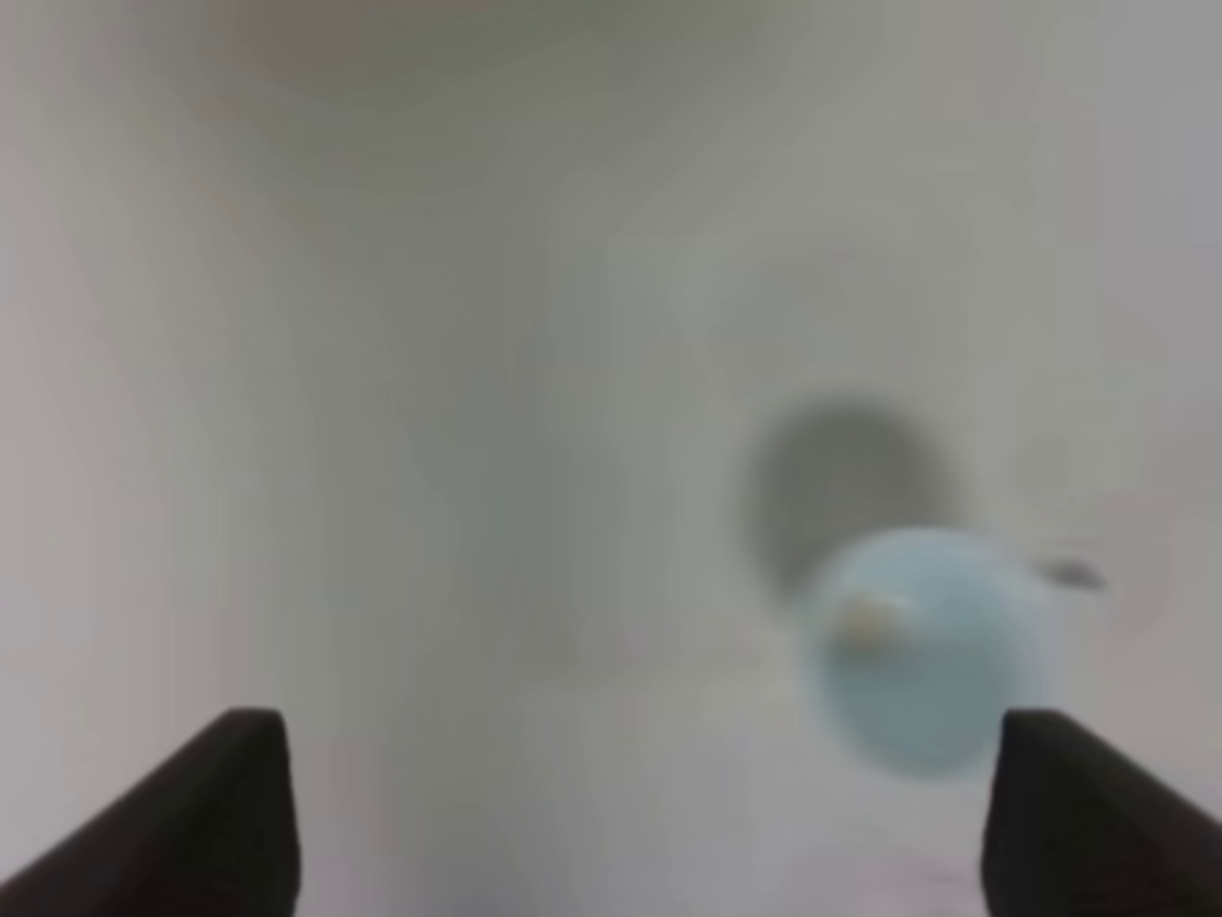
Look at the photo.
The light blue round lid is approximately 0.063 metres in width.
